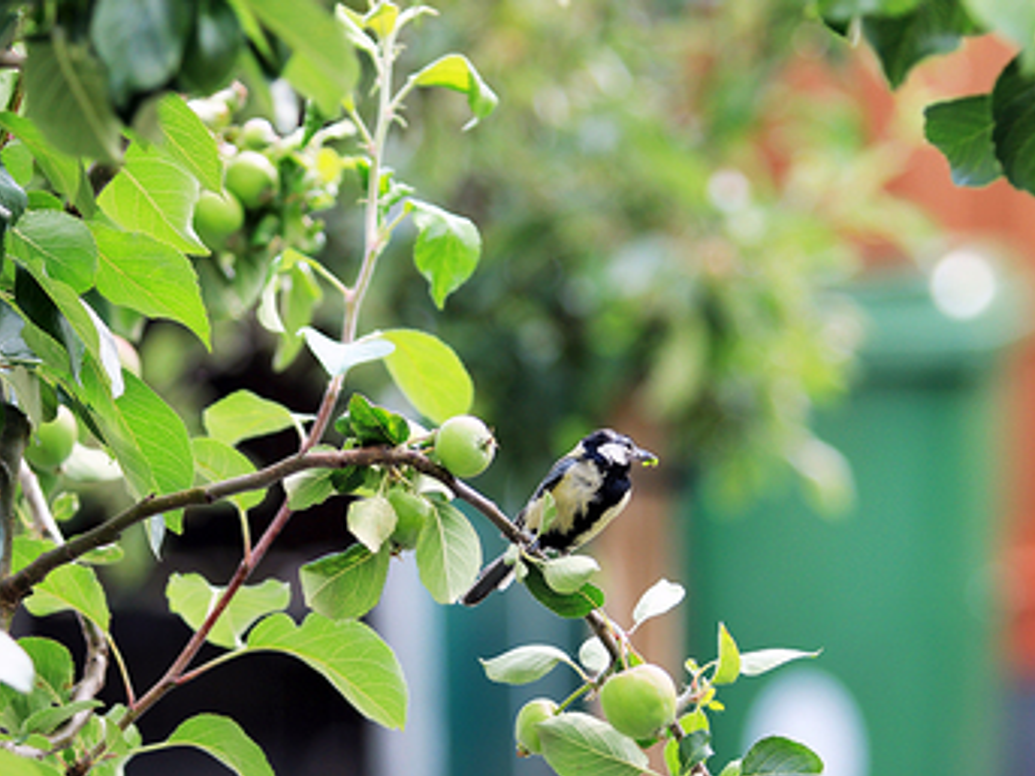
- distance the tree branch at (245, 484) to the bird at (571, 502): 18 cm
- range to the bird: 92 cm
